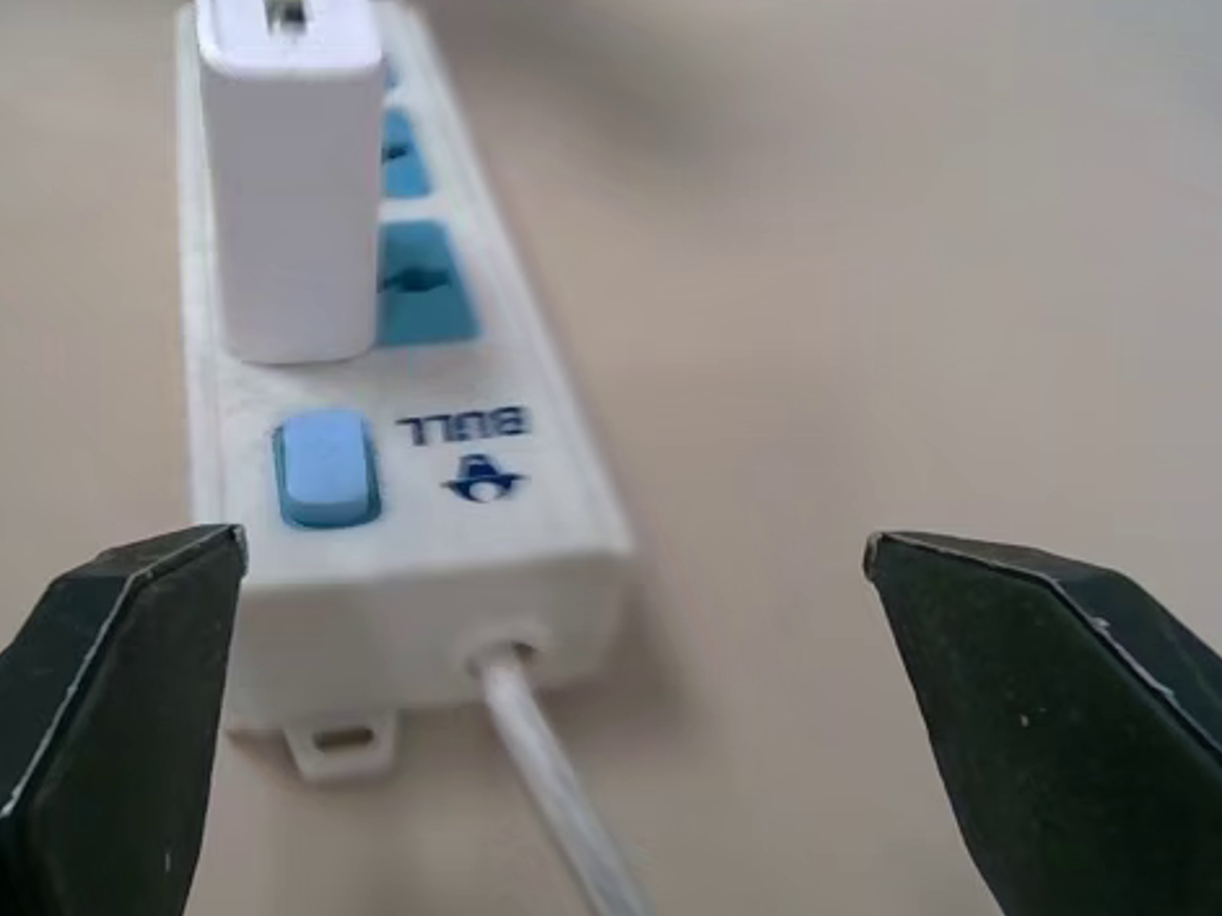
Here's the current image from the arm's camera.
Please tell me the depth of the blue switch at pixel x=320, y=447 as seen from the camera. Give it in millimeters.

Roughly 142 mm.

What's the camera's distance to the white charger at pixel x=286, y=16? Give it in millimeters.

That's 145 mm.

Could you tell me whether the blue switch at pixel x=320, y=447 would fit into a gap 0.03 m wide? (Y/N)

Y

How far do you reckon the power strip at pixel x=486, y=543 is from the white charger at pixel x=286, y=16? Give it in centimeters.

Around 8.0 cm.

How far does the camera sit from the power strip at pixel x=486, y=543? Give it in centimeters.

That's 13.8 cm.

